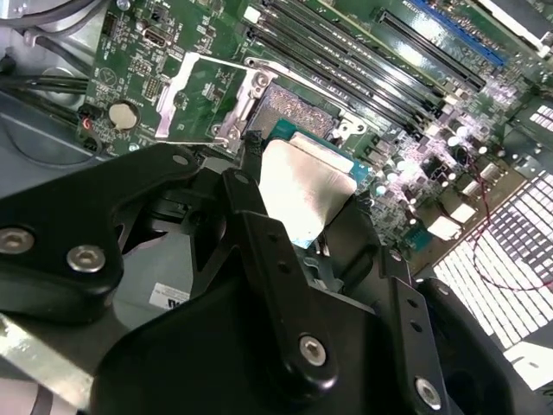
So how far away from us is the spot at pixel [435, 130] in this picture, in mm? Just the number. 243
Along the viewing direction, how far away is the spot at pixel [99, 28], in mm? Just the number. 237
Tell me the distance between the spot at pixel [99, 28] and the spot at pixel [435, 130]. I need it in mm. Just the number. 248
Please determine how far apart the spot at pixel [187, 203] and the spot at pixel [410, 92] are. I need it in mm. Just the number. 204
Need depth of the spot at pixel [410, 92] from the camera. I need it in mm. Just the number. 244
